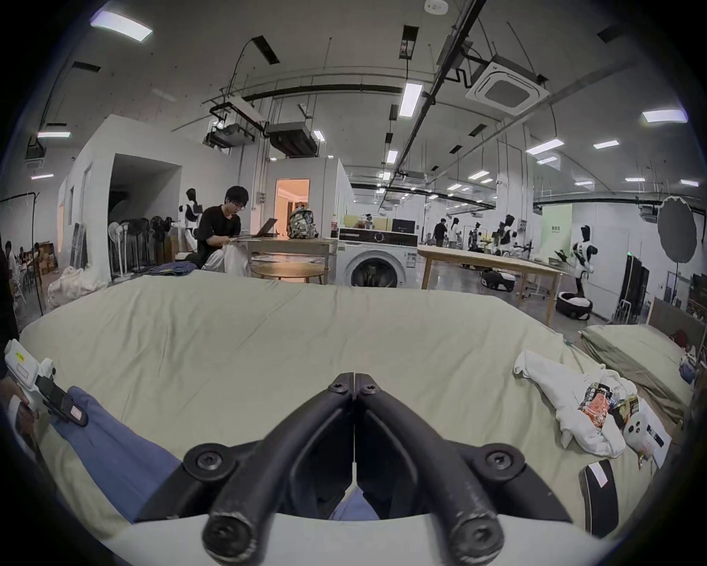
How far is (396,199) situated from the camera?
779.5 cm

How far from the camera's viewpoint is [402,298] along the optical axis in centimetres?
86.4

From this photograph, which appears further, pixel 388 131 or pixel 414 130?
pixel 388 131

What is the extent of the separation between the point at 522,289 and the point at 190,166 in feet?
23.263

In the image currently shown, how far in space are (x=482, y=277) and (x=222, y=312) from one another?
15.344 feet

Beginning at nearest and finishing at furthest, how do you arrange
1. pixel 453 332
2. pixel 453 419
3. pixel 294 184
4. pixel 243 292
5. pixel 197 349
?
1. pixel 453 419
2. pixel 197 349
3. pixel 453 332
4. pixel 243 292
5. pixel 294 184

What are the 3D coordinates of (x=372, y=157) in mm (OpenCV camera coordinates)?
(758, -5101, 7500)

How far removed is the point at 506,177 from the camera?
4.943 m

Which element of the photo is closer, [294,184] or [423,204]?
[294,184]

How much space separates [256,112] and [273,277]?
4345 mm

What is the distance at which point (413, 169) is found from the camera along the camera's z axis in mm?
7780

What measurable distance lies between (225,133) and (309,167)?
287.1cm

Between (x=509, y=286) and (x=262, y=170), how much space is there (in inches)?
294.22

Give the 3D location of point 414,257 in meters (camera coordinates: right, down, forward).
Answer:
(0.454, -0.194, 1.509)

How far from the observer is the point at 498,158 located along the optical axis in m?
5.090

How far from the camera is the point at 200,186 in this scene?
4171mm

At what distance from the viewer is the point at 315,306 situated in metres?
0.720

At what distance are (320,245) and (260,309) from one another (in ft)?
3.587

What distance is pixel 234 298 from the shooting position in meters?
0.707

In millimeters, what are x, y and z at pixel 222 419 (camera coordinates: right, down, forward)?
(-205, 213, 240)

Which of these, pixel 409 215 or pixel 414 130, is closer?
pixel 414 130

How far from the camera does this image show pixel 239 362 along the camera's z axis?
379 mm

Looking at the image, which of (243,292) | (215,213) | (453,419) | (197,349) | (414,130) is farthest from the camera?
(414,130)
